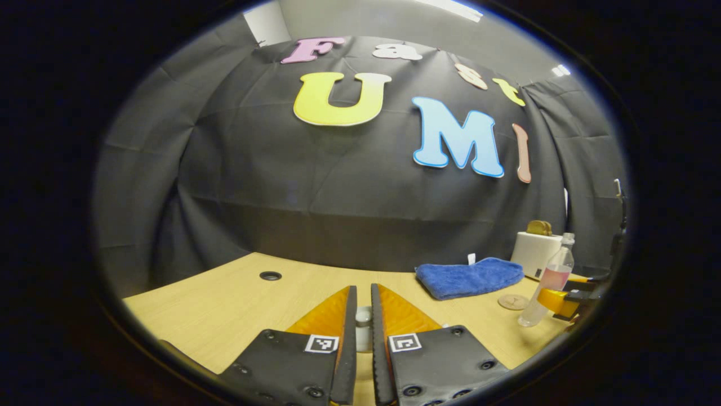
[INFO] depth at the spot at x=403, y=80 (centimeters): 54.6
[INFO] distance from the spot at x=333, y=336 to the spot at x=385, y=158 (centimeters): 53.7
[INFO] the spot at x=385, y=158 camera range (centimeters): 53.5
